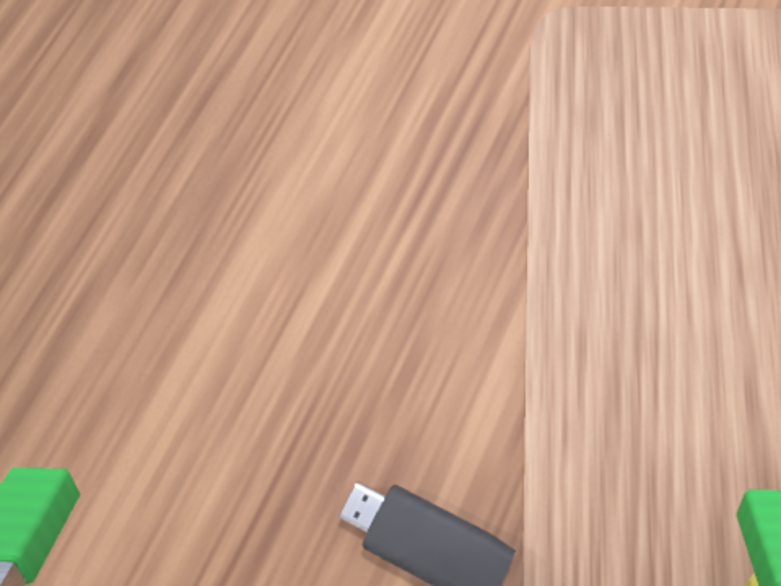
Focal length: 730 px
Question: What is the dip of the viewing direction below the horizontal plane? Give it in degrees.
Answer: 72 degrees.

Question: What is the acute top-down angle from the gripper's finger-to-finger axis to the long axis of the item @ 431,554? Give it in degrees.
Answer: 25 degrees.

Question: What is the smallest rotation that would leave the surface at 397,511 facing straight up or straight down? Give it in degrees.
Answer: 0 degrees.

